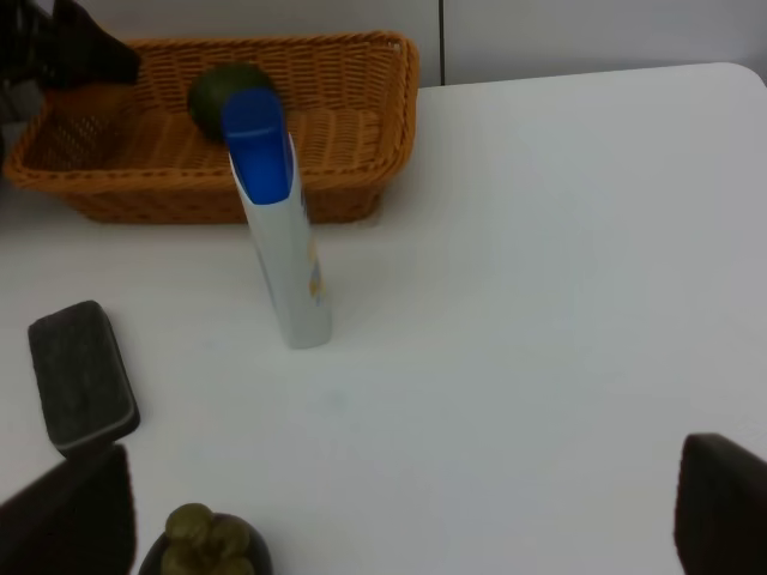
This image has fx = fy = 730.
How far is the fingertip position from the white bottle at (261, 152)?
263 mm

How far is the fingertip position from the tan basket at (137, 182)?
423 mm

